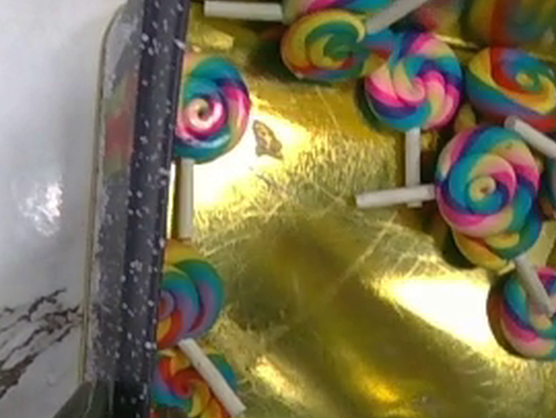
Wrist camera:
Which object, the point at <56, 334> or the point at <499, 268>, has more distance to the camera?
The point at <499, 268>.
In this picture, how far from the camera is the point at <353, 414> (cm)?
20 cm.
What's the distance from my viewpoint to the point at <3, 122> (cm)?
18 cm.
